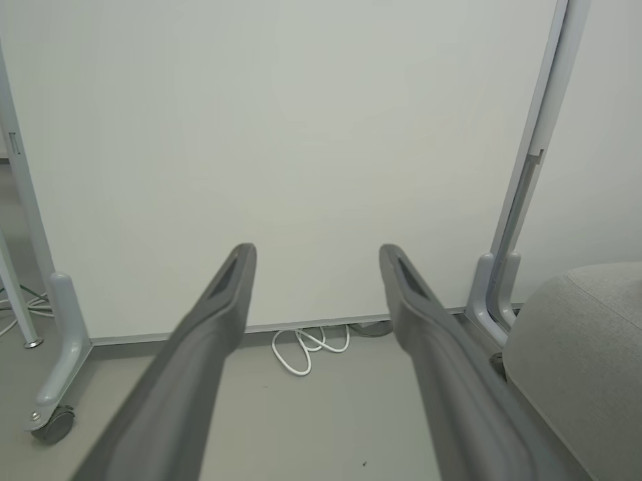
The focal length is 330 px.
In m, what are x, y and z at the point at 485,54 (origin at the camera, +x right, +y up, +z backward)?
(0.316, 0.356, -0.597)

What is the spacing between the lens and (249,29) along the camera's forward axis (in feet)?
1.698

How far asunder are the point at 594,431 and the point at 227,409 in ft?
2.014

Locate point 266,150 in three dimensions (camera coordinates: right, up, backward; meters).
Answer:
(-0.100, 0.168, -0.606)

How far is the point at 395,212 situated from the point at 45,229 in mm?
683

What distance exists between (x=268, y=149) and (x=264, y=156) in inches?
0.62

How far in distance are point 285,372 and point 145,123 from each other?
0.581 m

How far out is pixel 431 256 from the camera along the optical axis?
782 mm

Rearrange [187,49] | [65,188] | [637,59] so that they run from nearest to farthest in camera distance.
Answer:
[187,49] < [65,188] < [637,59]

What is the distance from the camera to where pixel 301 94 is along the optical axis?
57.4cm

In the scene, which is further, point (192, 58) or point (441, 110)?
point (441, 110)

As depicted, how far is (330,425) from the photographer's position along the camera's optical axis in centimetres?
63.7

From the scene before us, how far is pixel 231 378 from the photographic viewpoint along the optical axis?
732mm

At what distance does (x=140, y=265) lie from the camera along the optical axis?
2.170 feet

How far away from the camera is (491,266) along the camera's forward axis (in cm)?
82.8

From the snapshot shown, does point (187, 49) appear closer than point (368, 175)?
Yes

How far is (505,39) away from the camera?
590 millimetres

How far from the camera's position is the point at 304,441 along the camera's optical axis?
1.991 ft

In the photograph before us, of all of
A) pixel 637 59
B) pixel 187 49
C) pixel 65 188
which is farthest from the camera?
pixel 637 59

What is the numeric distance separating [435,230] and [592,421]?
0.435 metres

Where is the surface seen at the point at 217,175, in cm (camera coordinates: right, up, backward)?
(-19.1, 12.2, -61.0)

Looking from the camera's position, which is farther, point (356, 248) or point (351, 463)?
point (356, 248)

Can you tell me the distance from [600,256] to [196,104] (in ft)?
3.562
